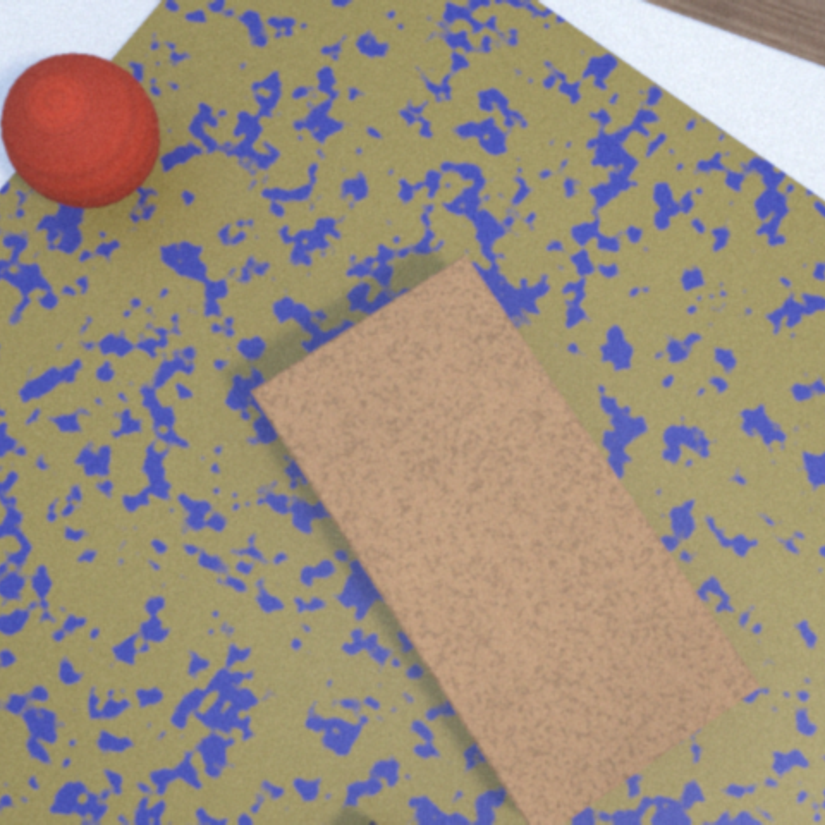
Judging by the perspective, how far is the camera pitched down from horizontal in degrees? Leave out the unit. 81
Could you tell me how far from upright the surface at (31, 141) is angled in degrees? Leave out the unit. 54
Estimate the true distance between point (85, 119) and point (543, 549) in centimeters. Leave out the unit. 15.5
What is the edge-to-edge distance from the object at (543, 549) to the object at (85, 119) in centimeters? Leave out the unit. 6.4
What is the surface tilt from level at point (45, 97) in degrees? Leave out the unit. 8
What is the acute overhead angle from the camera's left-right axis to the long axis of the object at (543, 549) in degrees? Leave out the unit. 57
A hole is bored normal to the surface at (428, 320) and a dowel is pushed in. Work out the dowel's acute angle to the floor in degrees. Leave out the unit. 90
